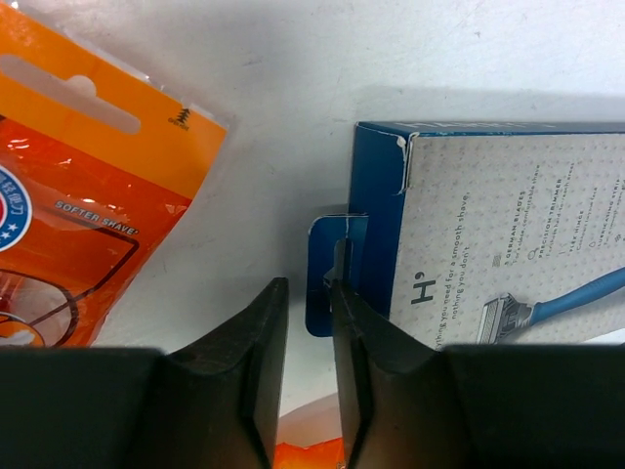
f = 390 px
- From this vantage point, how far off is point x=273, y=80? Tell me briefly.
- From the viewpoint of this photo, point x=273, y=80 is 12.7 cm away.
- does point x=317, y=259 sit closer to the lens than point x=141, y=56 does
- no
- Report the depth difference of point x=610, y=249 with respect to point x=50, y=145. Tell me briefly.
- The distance from the camera to point x=610, y=249 exceeds that to point x=50, y=145 by 9.0 cm.
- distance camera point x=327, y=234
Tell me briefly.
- The depth of point x=327, y=234 is 13.6 cm.
